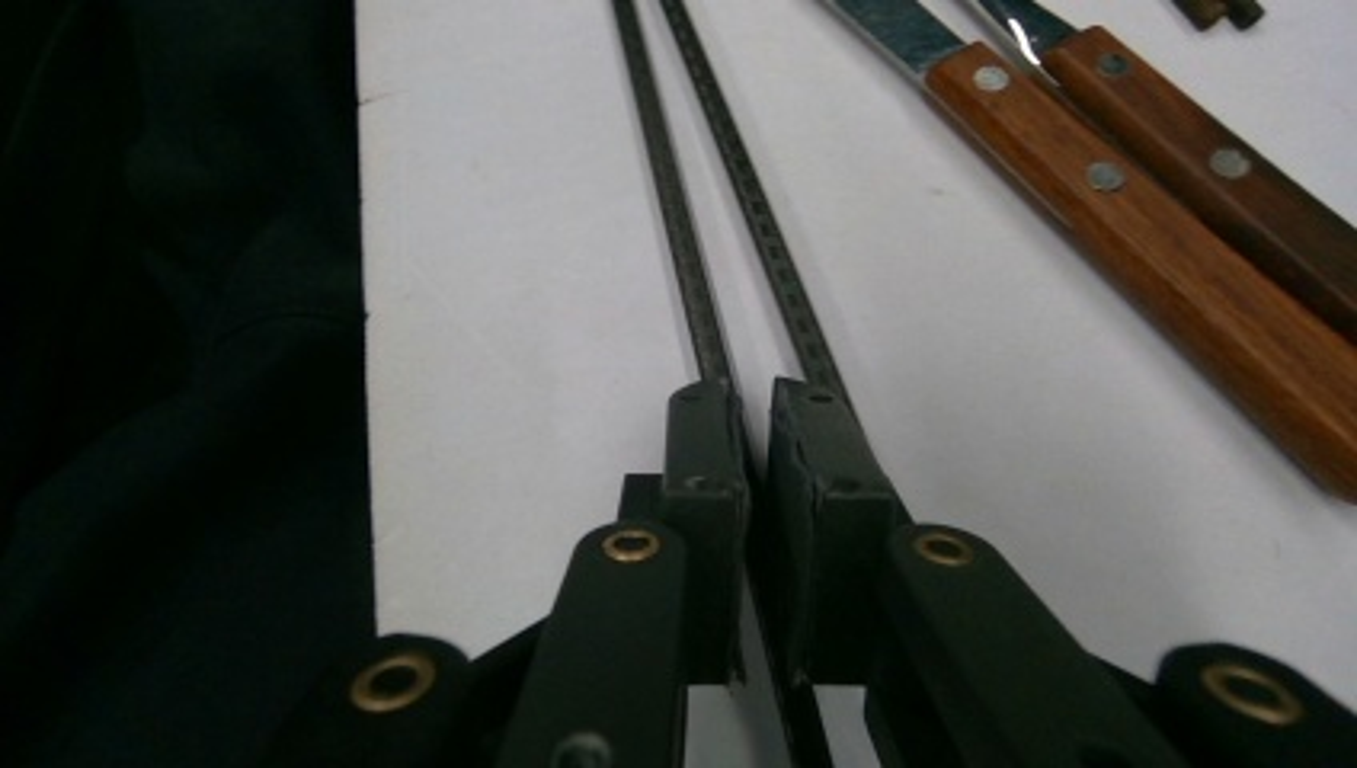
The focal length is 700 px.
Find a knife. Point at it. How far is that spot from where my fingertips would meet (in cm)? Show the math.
Where the fingertips would meet: at (733, 424), depth ≈ 11.2 cm
Knife: at (1259, 344), depth ≈ 10.4 cm
Forward = object depth − fingertip depth = 10.4 − 11.2 = -0.8 cm
Right of the fingertips ≈ 7.9 cm
Down from the fingertips ≈ -1.3 cm
Straight-line distance = √(forward² + right² + down²) = √((-0.8)² + 7.9² + (-1.3)²) = 8.0 cm
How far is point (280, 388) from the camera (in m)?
0.191
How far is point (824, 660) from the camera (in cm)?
7.3
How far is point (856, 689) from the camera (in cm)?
8.4
